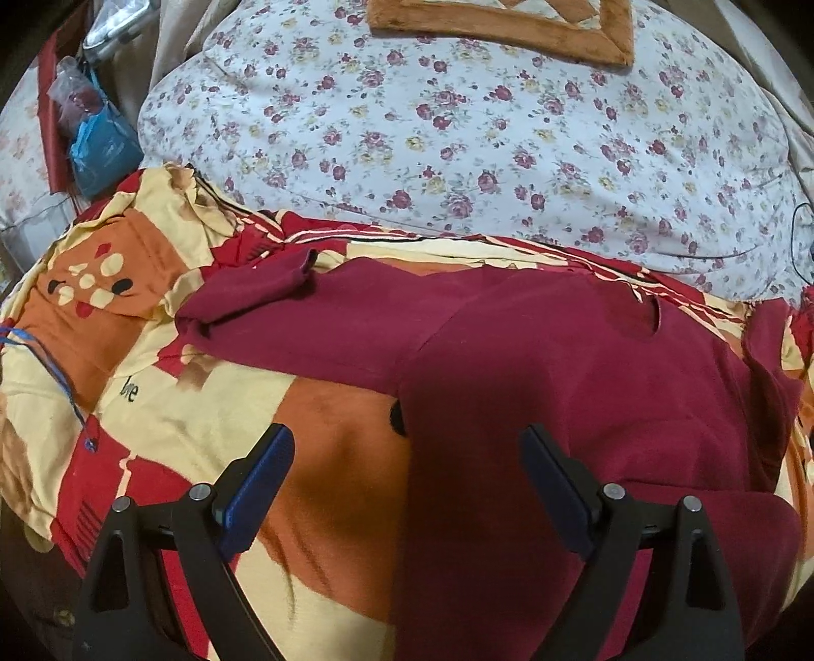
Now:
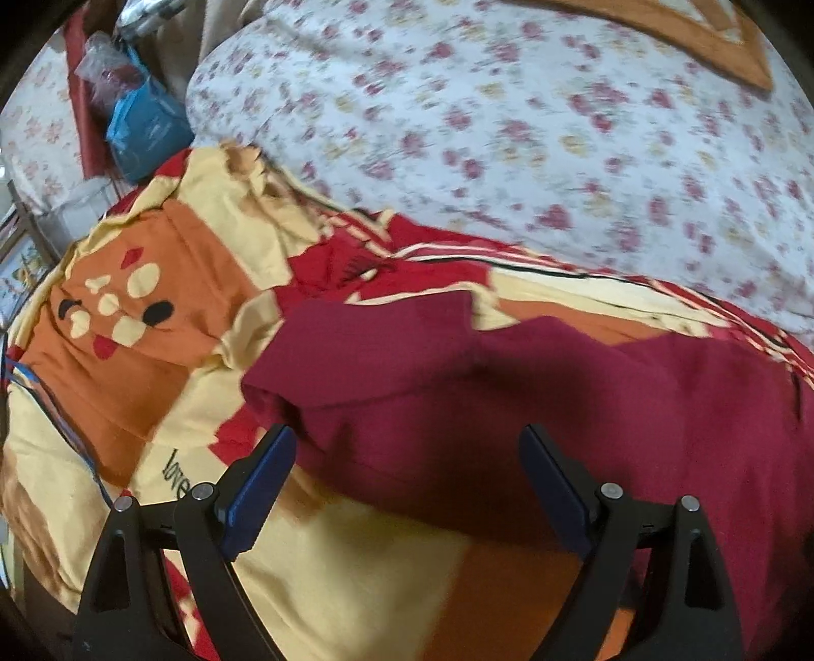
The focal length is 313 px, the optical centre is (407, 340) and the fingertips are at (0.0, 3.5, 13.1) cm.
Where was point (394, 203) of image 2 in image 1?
[286, 203]
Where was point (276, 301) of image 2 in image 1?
[201, 274]
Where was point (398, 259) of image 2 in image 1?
[287, 243]
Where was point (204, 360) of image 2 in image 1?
[153, 311]
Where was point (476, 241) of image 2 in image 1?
[343, 225]
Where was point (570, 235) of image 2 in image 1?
[411, 211]
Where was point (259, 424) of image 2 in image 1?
[187, 342]
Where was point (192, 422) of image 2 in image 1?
[142, 355]
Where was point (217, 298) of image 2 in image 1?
[162, 275]
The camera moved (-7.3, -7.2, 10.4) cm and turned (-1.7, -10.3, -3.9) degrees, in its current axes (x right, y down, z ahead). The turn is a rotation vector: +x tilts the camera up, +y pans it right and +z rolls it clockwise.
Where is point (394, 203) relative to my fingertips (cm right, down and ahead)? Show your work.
In image 1: (286, 203)
Lens distortion: too large to triangulate
Estimated depth ≈ 31.5 cm
Right of the camera ≈ -1.4 cm
Down from the camera ≈ -14.9 cm
Offset = (right, down, depth) - fingertips = (-1.4, -14.9, 31.5) - (0.0, 3.5, 13.1) = (-1.4, -18.4, 18.4) cm
Between the fingers? no
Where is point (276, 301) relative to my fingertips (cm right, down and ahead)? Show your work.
In image 1: (201, 274)
Lens distortion: too large to triangulate
Estimated depth ≈ 26.3 cm
Right of the camera ≈ -11.8 cm
Down from the camera ≈ -3.5 cm
Offset = (right, down, depth) - fingertips = (-11.8, -3.5, 26.3) - (0.0, 3.5, 13.1) = (-11.8, -7.0, 13.2) cm
Between the fingers? no
